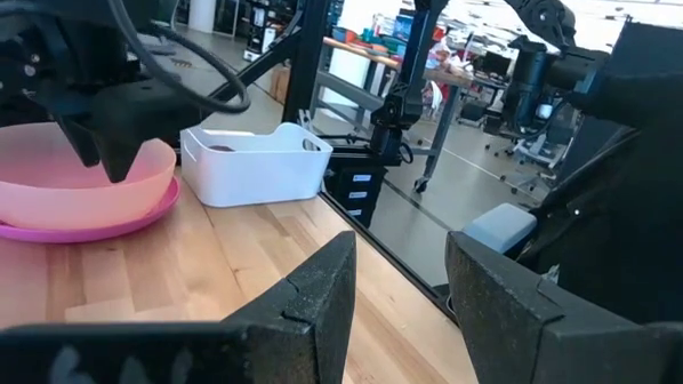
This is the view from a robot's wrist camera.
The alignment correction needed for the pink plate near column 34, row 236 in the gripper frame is 29.9 cm left and 9.7 cm down.
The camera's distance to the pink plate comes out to 31.6 cm.
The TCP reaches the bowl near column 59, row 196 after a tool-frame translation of 27.7 cm left, 6.4 cm down and 19.5 cm forward.
